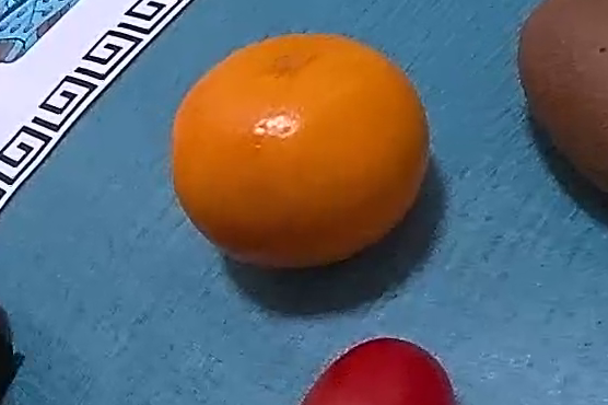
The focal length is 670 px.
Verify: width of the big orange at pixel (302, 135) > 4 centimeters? Yes
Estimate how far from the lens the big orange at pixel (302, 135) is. 12.9 centimeters
